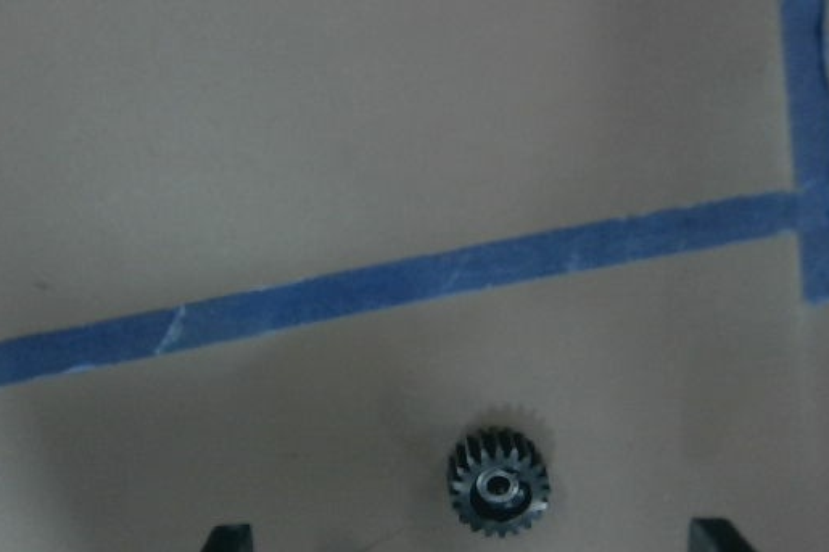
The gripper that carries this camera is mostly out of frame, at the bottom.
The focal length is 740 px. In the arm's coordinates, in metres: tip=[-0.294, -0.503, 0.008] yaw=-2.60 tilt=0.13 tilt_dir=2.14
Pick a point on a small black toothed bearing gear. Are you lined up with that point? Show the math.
Small black toothed bearing gear: at (498, 483)
Spot straight below the gripper: (462, 516)
Gap right in the image ≈ 0.007 m
Gap up in the image ≈ 0.008 m
Image right, in the arm's axes = (cos(yaw), sin(yaw)) = (cos(-2.60), sin(-2.60)) = (-0.857, -0.516)
Image up, in the arm's axes = (-sin(yaw), cos(yaw)) = (0.516, -0.857)
Move = gap right × image right + gap up × image up = 0.007 × (-0.857, -0.516) + 0.008 × (0.516, -0.857) = (-0.002, -0.010) m
Target = tip + move = (-0.294, -0.503) + (-0.002, -0.010) = (-0.296, -0.513) m
Distance to move = √((-0.002)² + (-0.010)²) = 0.010 m
Lined up (within 0.02 m)? 0.010 < 0.02, so yes
